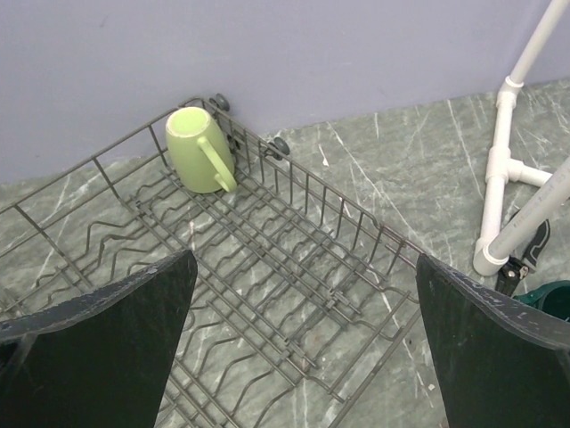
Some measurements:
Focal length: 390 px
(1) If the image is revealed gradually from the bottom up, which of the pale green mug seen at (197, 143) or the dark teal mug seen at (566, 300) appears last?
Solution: the pale green mug
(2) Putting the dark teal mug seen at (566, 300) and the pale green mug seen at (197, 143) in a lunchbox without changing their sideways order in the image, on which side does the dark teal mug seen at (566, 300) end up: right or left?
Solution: right
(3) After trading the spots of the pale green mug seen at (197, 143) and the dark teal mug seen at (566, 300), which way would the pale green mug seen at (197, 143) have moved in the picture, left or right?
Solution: right
